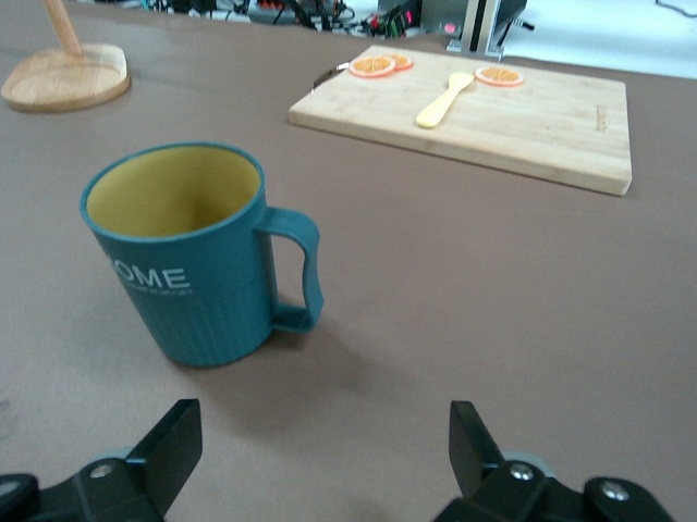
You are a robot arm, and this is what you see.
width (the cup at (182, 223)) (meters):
0.082
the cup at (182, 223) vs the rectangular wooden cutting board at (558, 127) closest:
cup
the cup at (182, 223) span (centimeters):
12.0
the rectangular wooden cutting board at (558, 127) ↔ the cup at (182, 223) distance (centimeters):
36.7
